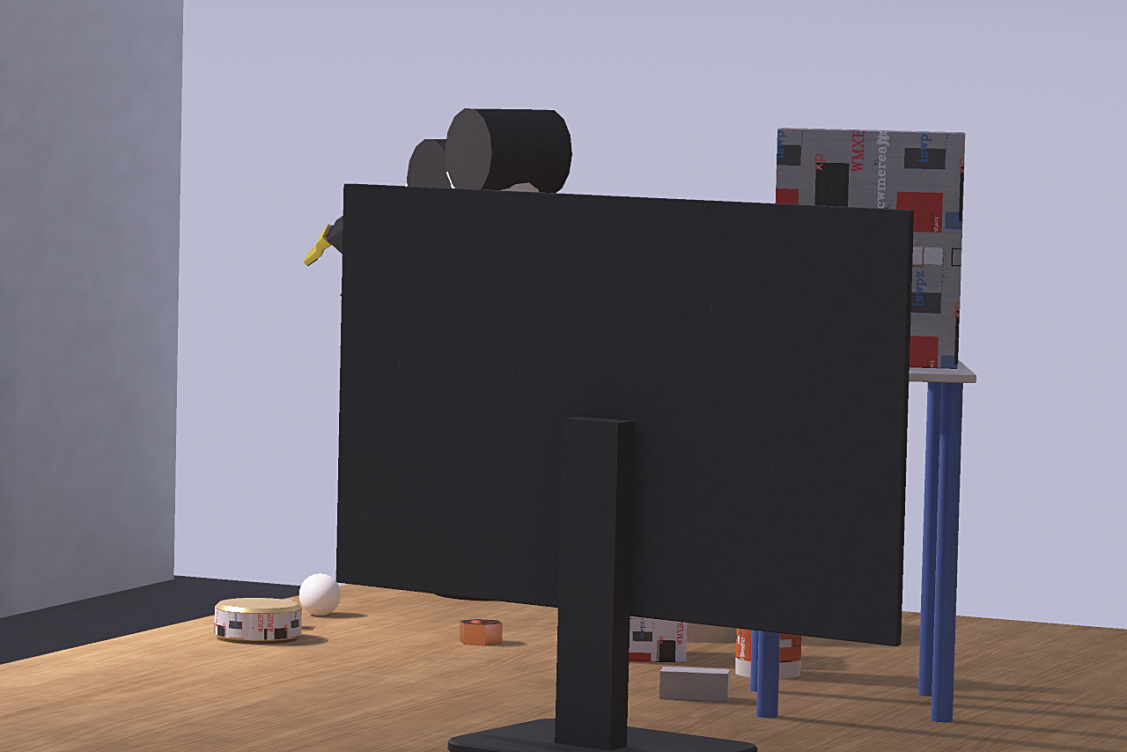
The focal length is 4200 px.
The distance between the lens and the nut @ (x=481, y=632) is 4.10 m.
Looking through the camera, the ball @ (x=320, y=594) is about 4.27 m away.
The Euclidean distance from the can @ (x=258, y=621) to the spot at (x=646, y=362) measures 0.77 m.
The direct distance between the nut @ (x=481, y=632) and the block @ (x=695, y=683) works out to 0.37 m.
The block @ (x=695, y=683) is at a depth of 3.79 m.
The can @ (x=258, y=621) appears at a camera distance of 4.07 m.
